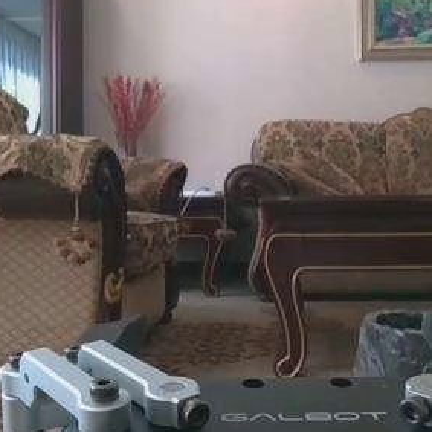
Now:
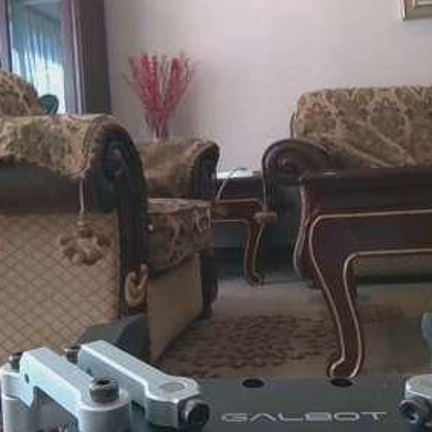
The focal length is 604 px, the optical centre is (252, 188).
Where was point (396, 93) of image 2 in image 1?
[349, 128]
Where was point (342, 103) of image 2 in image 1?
[300, 133]
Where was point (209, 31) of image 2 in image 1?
[181, 58]
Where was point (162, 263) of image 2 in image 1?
[135, 268]
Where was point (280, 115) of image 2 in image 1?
[242, 141]
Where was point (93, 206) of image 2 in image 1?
[84, 215]
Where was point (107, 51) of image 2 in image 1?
[83, 69]
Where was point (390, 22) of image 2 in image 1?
[347, 62]
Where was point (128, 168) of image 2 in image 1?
[114, 184]
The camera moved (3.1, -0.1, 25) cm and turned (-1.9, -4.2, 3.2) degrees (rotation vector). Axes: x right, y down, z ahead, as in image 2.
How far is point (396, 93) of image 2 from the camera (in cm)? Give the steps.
Same point in image 1: (349, 128)
Lens distortion: small
With the camera's turn undone = (349, 128) rotated by (1.9, 4.2, -3.2) degrees = (391, 100)
Parallax in y = 100 - 93 = 7 px, too small to triangulate
Estimated depth: about 318.8 cm
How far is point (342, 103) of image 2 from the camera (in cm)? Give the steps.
Same point in image 1: (300, 133)
Lens distortion: small
With the camera's turn undone = (300, 133) rotated by (1.9, 4.2, -3.2) degrees = (341, 108)
Parallax in y = 108 - 103 = 5 px, too small to triangulate
Estimated depth: about 321.2 cm
